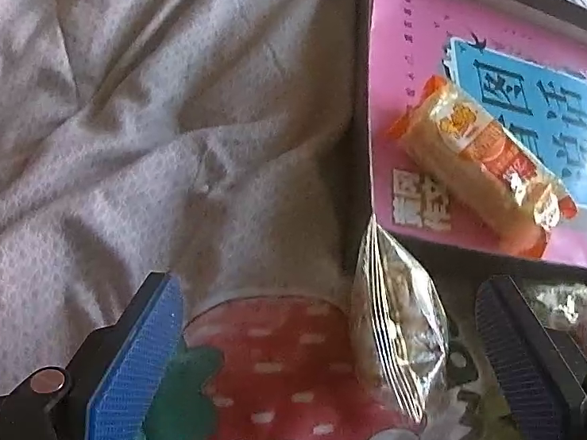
1. Next: overall length of the orange rice-cracker pack at (452, 137).
A) 18.0 cm
B) 8.7 cm
C) 37.3 cm
B)
2. Estimate the camera's range to the orange rice-cracker pack at (452, 137).
A) 22.4 cm
B) 14.6 cm
A)
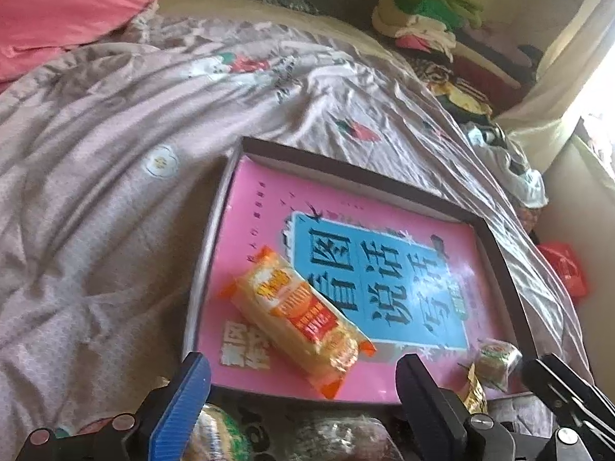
3. Estimate the camera's range to the orange rice-cracker pack at (270, 295).
A) 4.8 cm
B) 19.2 cm
C) 9.6 cm
D) 2.4 cm
B)
